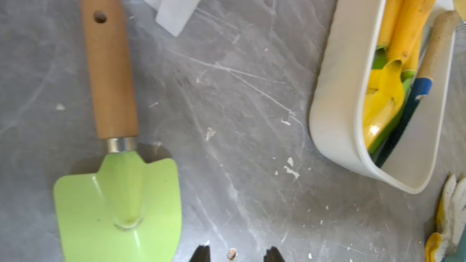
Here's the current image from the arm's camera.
Would reaching the green blade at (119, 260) require the gripper fingertips to move farther than 5 cm in a straight line? True or false? Answer: True
Picture-wise, is the green shovel up or down from the green blade? Answer: Up
For the gripper to distance itself from the green shovel, does it need to move left or right? Answer: Right
Is the gripper's fingertip position short of the brown wooden handle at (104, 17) after moving 11 cm forward? True or false? Answer: False
The green blade is the goal: which vertical direction on screen gets the brown wooden handle there? Answer: Down
In this view, is the brown wooden handle located to the left of the fingertips? True or false? Answer: True
